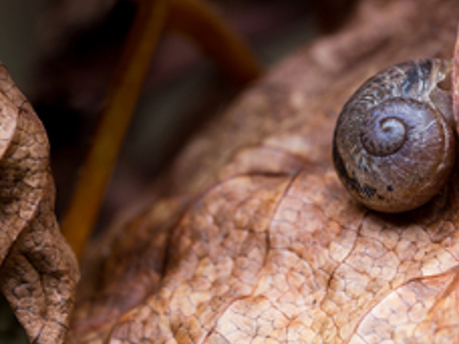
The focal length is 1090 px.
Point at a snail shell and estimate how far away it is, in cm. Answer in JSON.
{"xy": [397, 137], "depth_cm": 10.4}
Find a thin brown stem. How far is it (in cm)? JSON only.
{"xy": [141, 31], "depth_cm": 13.5}
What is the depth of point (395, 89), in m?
0.11
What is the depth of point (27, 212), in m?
0.10
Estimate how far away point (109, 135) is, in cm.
13.5
